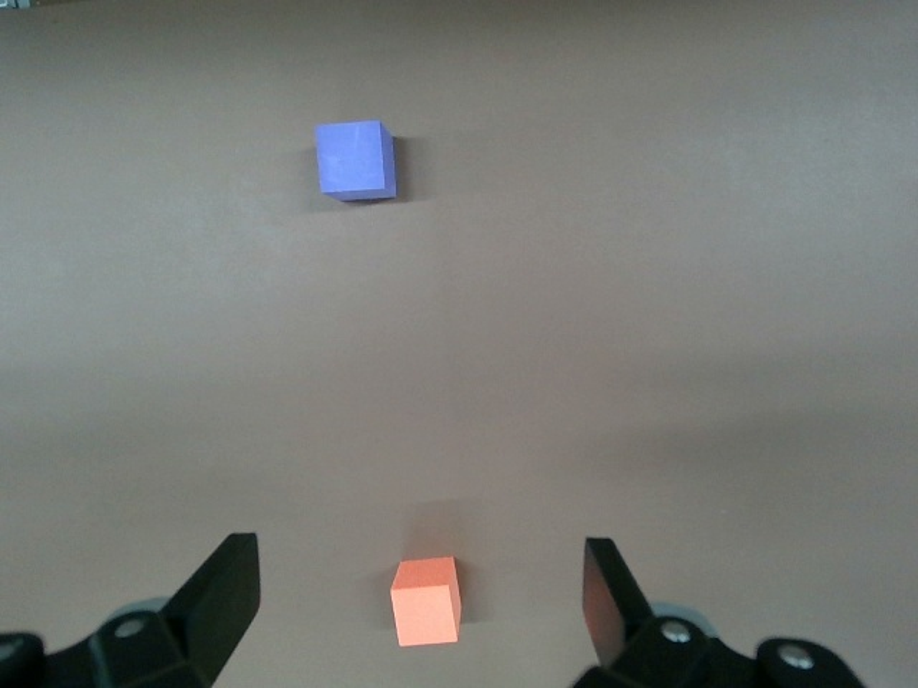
fingertips → the blue block:
41.9cm.
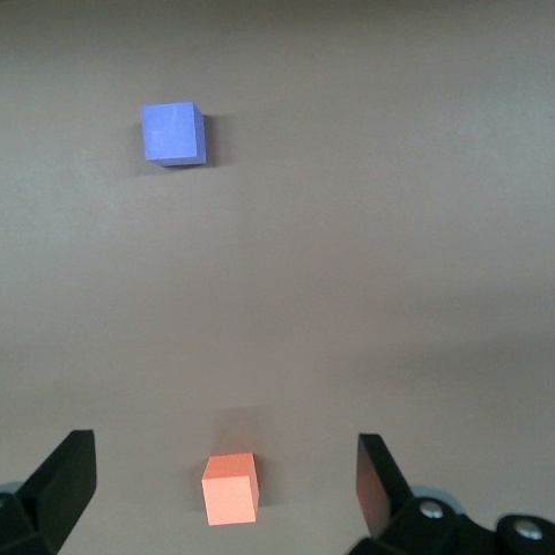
fingertips → the blue block:
41.9cm.
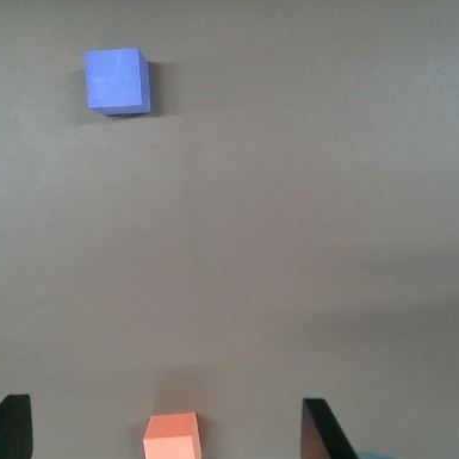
fingertips → the blue block:
41.8cm.
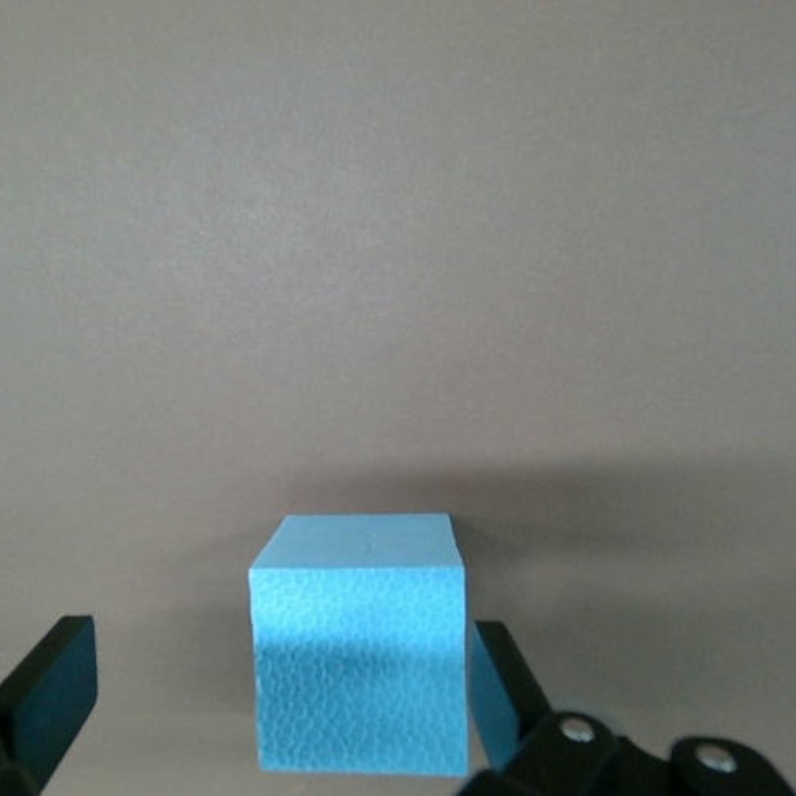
fingertips → the blue block at [357, 597]:
2.1cm.
